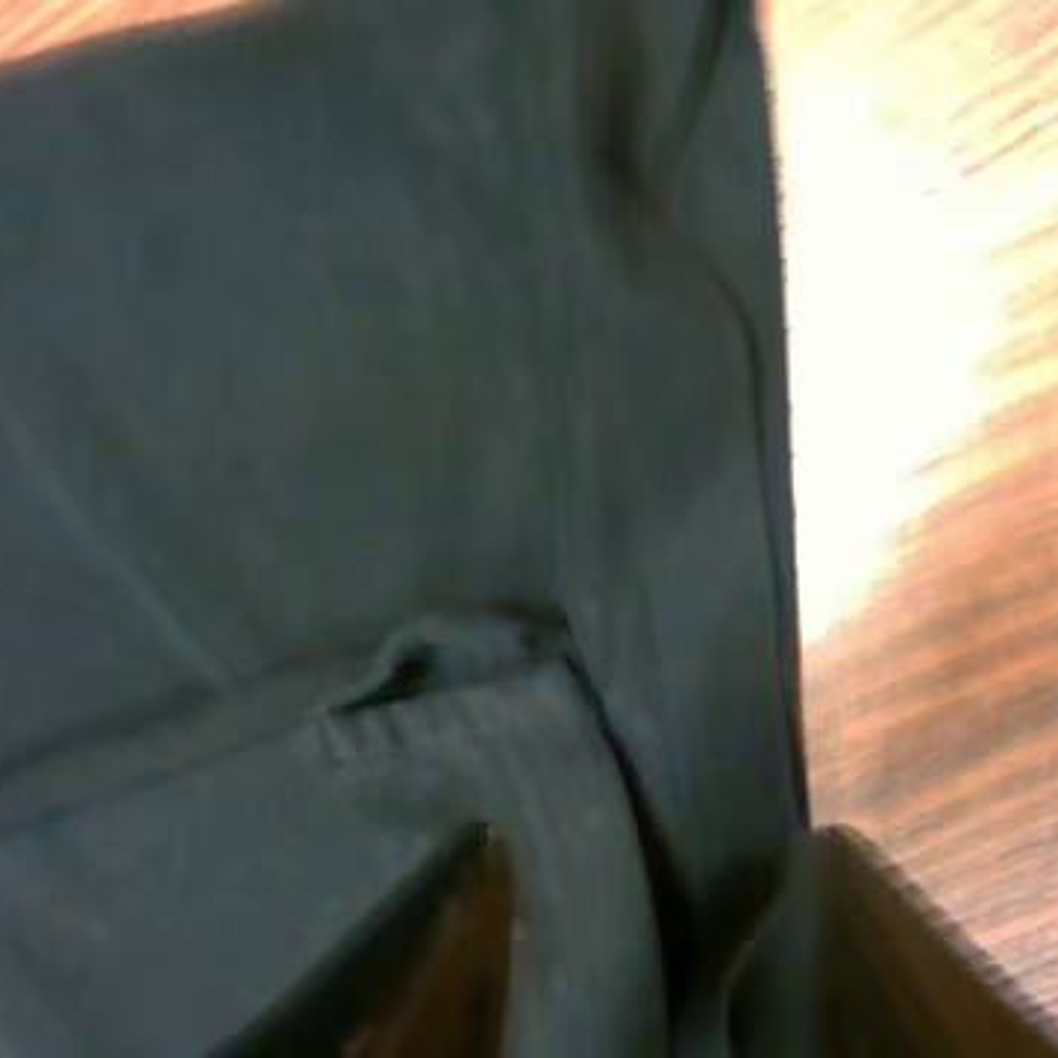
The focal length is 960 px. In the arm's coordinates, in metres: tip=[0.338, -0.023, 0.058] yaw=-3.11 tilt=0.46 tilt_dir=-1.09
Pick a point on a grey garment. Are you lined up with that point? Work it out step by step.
Grey garment: at (254, 354)
Spot straight below the gripper: (735, 730)
Error right in the picture ≈ -0.092 m
Error up in the picture ≈ 0.066 m
Picture right, in the arm's axes = (cos(yaw), sin(yaw)) = (cos(-3.11), sin(-3.11)) = (-1.000, -0.032)
Picture up, in the arm's axes = (-sin(yaw), cos(yaw)) = (0.032, -1.000)
Move = error right * picture right + error up * picture up = -0.092 * (-1.000, -0.032) + 0.066 * (0.032, -1.000) = (0.094, -0.063) m
Goal = tip + move = (0.338, -0.023) + (0.094, -0.063) = (0.432, -0.086) m
Length of the move = sqrt(0.094^2 + (-0.063)^2) = 0.113 m
Lined up (within 0.02 m)? 0.113 >= 0.02, so no
